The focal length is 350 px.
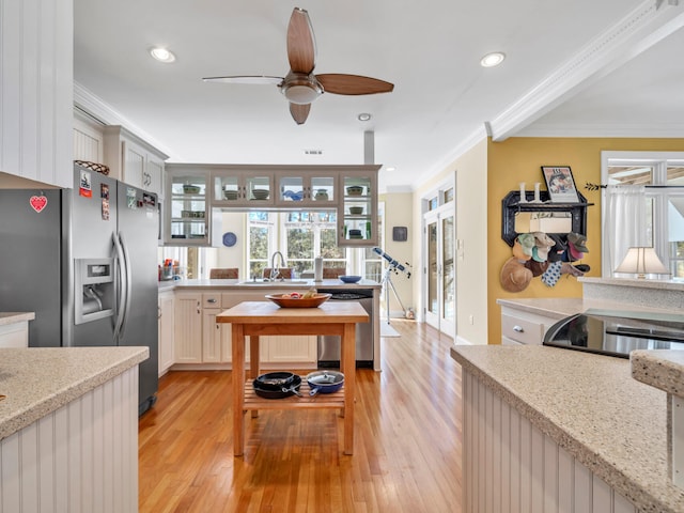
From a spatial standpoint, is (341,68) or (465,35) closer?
(465,35)

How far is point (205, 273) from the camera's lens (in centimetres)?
605

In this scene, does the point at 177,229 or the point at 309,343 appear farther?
the point at 177,229

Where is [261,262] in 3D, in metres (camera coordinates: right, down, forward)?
(-1.67, 0.12, 7.23)

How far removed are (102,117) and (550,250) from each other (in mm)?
4897

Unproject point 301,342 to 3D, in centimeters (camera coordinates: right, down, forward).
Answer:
(-41, 88, 358)

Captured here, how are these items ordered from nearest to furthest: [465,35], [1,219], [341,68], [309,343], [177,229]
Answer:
[1,219] → [465,35] → [341,68] → [309,343] → [177,229]

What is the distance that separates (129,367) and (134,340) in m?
1.70

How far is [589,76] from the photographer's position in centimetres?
257

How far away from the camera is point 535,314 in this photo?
2.02m

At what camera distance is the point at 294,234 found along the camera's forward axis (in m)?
7.30

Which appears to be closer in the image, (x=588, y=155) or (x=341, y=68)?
(x=341, y=68)

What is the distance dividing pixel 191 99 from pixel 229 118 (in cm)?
48

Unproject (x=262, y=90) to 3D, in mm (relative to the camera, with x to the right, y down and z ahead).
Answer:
(-712, -1486, 3119)

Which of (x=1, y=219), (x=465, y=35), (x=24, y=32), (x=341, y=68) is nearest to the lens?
(x=24, y=32)

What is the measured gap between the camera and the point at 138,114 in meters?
3.70

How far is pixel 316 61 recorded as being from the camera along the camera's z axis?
8.94 feet

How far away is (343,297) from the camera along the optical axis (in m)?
3.63

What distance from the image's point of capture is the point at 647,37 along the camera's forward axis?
7.08 feet

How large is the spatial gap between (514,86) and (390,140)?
1.72 metres

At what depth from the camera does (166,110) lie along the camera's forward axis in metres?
3.59

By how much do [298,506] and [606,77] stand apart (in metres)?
3.83

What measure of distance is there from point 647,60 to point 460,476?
3.28 metres
